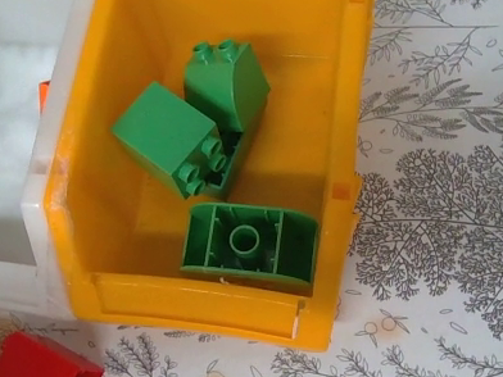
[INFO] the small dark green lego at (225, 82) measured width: 0.043 m
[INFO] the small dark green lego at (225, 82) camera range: 0.234 m
